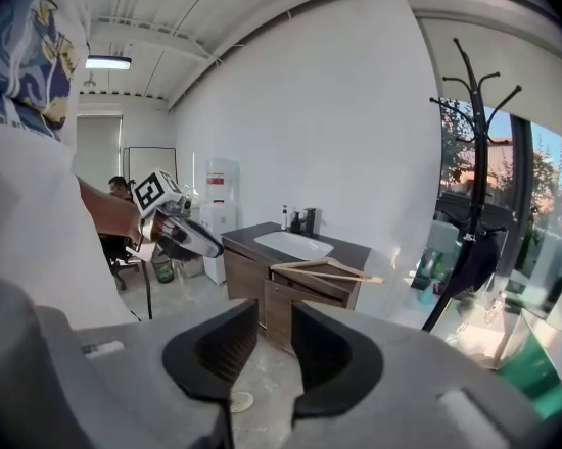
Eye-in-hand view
Looking at the spot at 285,101 and the spot at 133,218, the camera sits closer to the spot at 133,218.
Looking at the spot at 322,334 and the spot at 402,186, the camera sits closer to the spot at 322,334.
Looking at the spot at 250,110 and the spot at 384,182, the camera sits closer to the spot at 384,182.
The range from the camera to the spot at 193,168 is 198.1 centimetres.
Going straight from the spot at 402,186 to the spot at 384,182 covers 9.3 centimetres.
